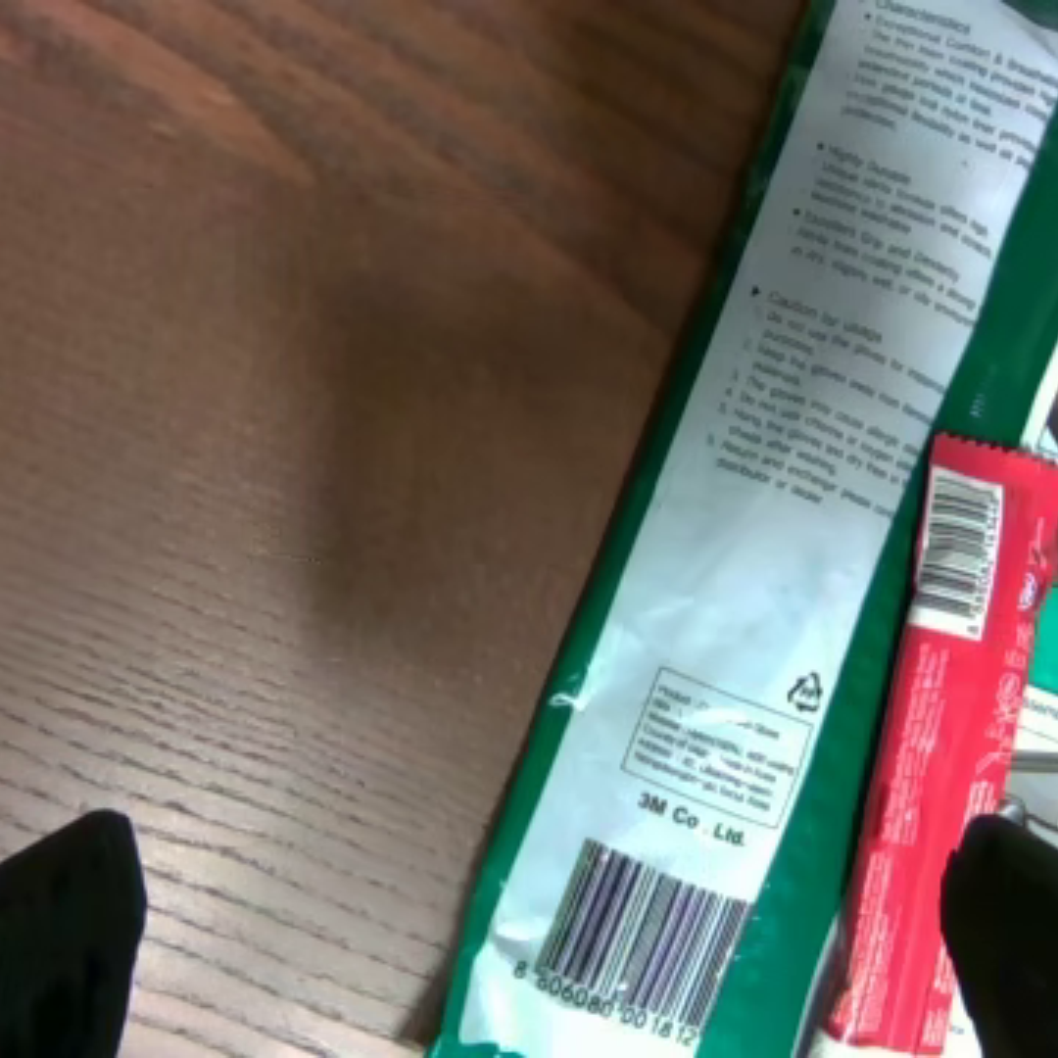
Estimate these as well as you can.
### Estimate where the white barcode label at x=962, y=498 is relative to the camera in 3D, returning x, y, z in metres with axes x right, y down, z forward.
(0.087, -0.007, 0.195)

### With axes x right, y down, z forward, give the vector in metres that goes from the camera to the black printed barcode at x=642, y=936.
(0.021, 0.081, 0.191)

